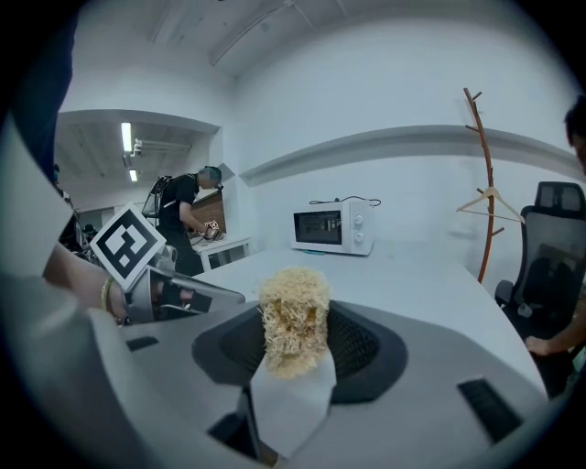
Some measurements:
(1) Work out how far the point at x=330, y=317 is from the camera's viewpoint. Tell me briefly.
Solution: The depth of the point at x=330, y=317 is 0.096 m.
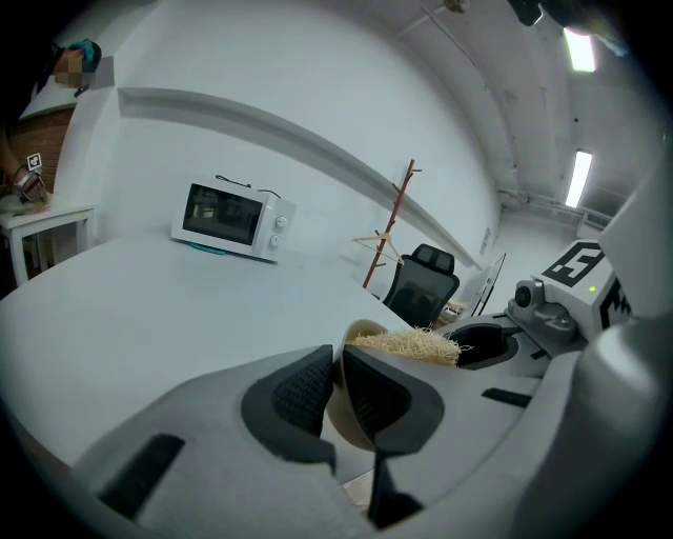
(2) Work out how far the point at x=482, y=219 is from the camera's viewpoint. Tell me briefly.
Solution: The depth of the point at x=482, y=219 is 2.121 m.
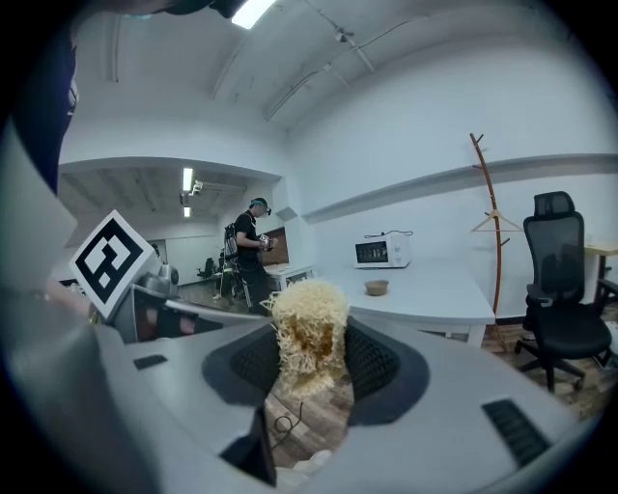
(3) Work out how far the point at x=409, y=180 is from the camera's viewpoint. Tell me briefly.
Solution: The depth of the point at x=409, y=180 is 1.138 m.
